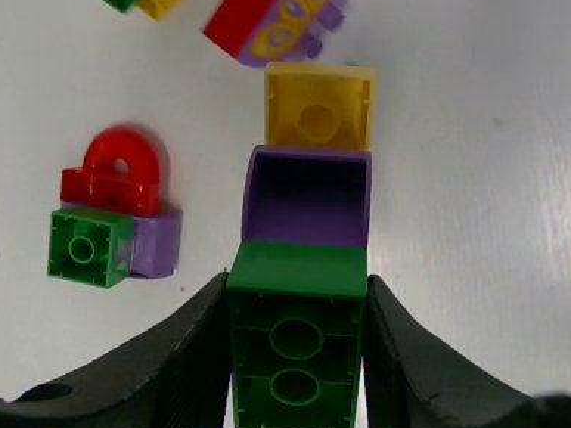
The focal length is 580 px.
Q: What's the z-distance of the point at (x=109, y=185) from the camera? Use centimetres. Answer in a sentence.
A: Seen from the camera, the point at (x=109, y=185) lies at a depth of 29.1 cm.
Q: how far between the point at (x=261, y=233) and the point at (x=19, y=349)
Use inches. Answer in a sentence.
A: A straight line from the point at (x=261, y=233) to the point at (x=19, y=349) would be 10.0 in long.
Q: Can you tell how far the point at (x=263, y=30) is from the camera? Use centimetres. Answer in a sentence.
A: Looking through the camera, the point at (x=263, y=30) is about 24.9 cm away.
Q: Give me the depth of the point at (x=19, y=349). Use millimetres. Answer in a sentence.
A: The estimated depth of the point at (x=19, y=349) from the camera is 340 mm.
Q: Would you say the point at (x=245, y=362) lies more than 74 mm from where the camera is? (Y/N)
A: Y
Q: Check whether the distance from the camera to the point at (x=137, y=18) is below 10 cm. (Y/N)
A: N
